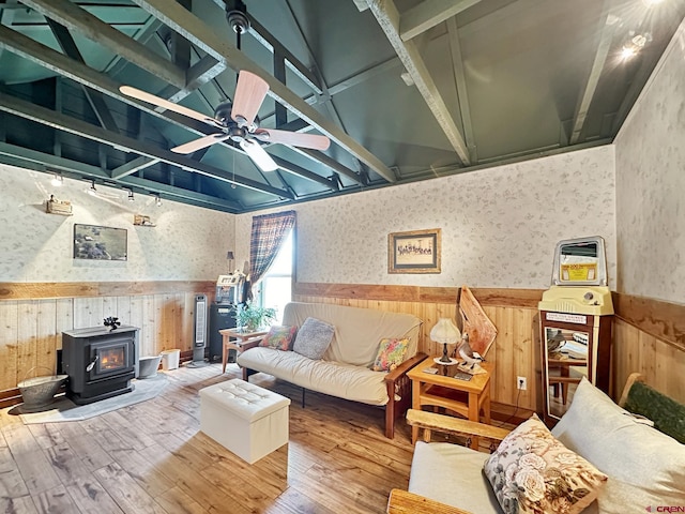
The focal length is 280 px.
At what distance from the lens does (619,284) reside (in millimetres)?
2172

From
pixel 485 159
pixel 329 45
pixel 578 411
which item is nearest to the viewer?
pixel 578 411

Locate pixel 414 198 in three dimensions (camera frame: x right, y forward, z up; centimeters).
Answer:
(85, 333, 68)

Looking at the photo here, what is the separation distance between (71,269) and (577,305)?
5327 millimetres

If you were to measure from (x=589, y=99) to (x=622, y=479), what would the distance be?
7.73 feet

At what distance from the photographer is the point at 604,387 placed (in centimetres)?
205

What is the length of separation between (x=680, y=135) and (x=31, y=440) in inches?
190

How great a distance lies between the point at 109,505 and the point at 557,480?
7.95ft

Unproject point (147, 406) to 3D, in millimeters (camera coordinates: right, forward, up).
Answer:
(-2076, 3018, -1587)

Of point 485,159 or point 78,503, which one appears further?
point 485,159

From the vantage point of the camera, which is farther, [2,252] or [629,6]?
[2,252]

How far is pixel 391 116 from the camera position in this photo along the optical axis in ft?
9.31

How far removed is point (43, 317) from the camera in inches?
130

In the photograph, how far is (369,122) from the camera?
2.96 metres

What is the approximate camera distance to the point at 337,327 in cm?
350

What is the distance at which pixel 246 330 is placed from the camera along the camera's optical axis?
160 inches

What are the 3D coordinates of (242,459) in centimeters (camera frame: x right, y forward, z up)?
(-76, 215, -153)

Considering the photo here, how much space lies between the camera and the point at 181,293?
456cm

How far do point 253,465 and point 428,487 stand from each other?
142 cm

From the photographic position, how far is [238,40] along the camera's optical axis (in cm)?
183

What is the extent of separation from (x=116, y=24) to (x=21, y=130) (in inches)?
67.9

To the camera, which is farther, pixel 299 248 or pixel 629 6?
pixel 299 248

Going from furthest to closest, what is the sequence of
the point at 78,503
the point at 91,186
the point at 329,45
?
the point at 91,186 → the point at 329,45 → the point at 78,503
